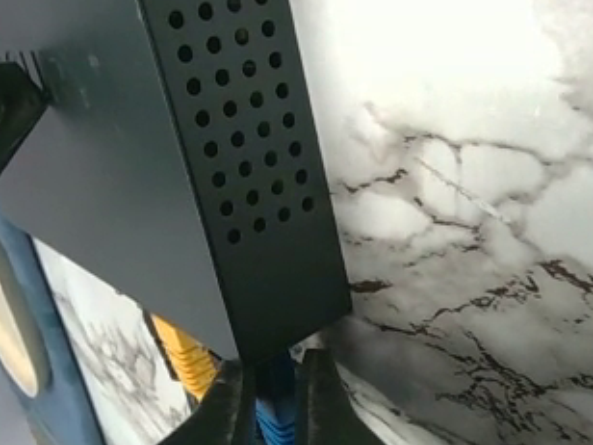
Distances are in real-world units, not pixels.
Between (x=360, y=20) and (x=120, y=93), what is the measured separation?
0.138 feet

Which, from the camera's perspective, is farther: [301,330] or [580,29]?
[301,330]

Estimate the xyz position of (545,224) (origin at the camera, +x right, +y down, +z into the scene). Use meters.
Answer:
(0.032, 0.000, 0.095)

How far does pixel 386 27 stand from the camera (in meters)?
0.106

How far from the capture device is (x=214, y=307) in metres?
0.128

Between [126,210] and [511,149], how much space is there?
7.9 centimetres

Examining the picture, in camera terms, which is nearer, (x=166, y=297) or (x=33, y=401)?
(x=166, y=297)

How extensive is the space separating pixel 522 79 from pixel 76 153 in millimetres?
100

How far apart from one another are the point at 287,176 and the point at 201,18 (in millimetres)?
29

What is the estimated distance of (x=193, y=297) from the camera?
135 mm

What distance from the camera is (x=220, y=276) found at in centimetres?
12.3

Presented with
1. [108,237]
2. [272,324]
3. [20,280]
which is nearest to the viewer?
[272,324]

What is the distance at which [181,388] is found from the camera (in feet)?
0.840

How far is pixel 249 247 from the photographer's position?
125mm

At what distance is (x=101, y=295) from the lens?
29.7 centimetres

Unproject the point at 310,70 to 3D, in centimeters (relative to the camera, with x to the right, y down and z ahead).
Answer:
(0.2, -2.4, 12.4)

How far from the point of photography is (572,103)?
0.085 m

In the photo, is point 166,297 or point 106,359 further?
point 106,359

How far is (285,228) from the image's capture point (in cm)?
12.8

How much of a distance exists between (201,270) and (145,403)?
196 mm

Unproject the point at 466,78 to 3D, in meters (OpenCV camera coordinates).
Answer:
(0.022, -0.018, 0.097)

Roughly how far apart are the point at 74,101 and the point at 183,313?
0.046 meters

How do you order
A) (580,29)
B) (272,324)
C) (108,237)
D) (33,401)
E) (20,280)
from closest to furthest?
(580,29) < (272,324) < (108,237) < (20,280) < (33,401)
